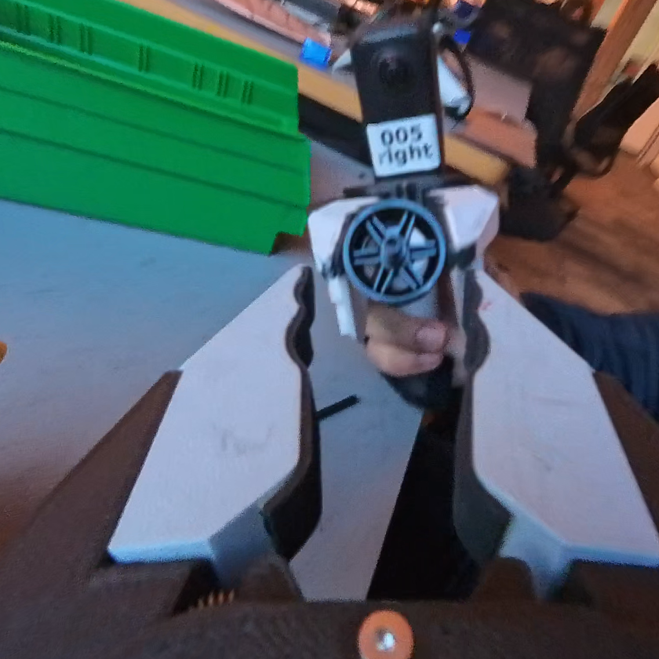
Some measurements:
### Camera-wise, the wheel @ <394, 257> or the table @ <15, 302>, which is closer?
The wheel

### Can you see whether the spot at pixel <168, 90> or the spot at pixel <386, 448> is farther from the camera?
The spot at pixel <168, 90>

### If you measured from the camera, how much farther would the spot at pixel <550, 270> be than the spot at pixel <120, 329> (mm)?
About 2046 millimetres

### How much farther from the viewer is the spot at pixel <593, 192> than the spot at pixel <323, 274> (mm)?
About 3783 millimetres

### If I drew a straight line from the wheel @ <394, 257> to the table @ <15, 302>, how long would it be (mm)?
About 231 millimetres

